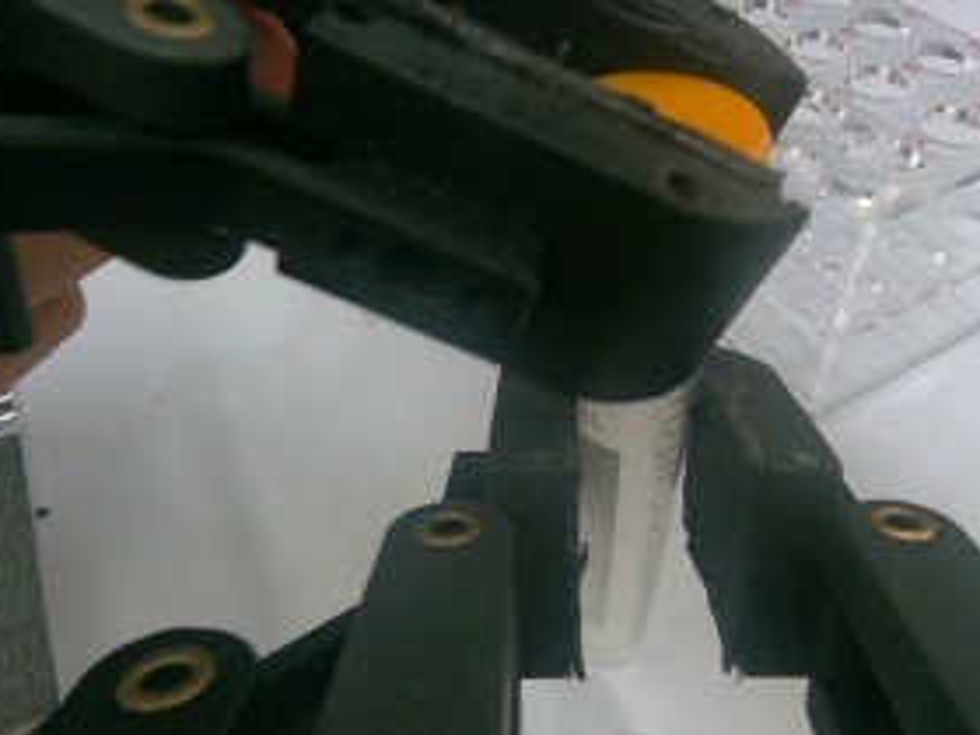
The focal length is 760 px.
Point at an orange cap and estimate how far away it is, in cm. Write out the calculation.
Pixel: (694, 99)
Opposite edges: (633, 73), (769, 137)
Size in the image = sqrt((769 - 633)^2 + (137 - 73)^2) = 150 px
True size ≈ 1.6 cm
Depth = focal length * true size / size in the image = 760 * 1.6 / 150 = 8.1 cm
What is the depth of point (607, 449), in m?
0.088
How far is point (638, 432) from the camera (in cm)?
8.7
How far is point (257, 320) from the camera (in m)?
0.246
